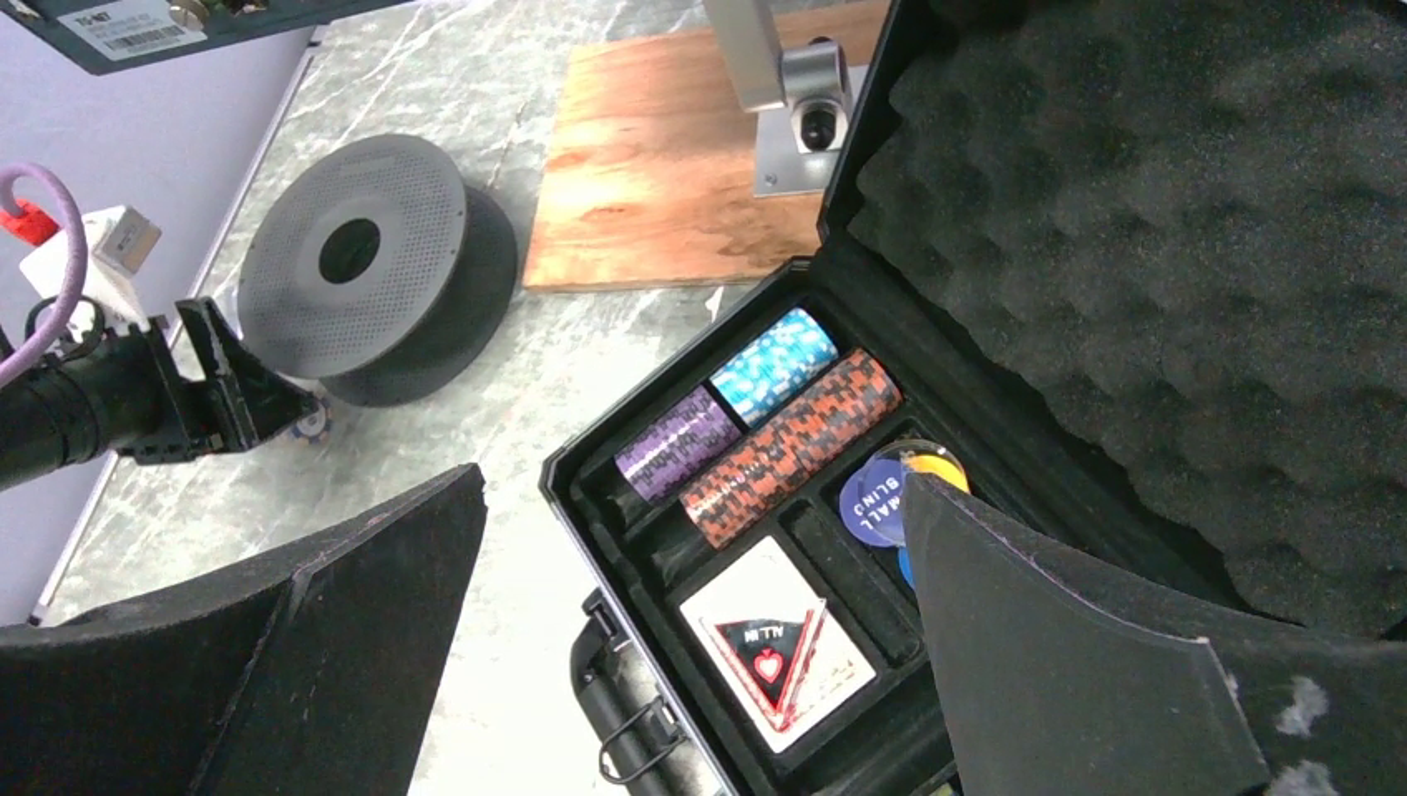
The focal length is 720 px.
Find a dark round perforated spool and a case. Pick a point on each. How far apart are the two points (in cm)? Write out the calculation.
Dark round perforated spool: at (379, 274), depth: about 50.2 cm
Case: at (1047, 476), depth: about 33.6 cm
Offset in the image plane: about 41.0 cm
Depth offset = 50.2 - 33.6 = 16.6 cm
Distance = sqrt(offset in the image plane^2 + depth offset^2) = sqrt(41.0^2 + 16.6^2) = 44.2 cm
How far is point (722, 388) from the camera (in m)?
0.416
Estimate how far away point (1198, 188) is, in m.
0.264
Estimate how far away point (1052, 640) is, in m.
0.082
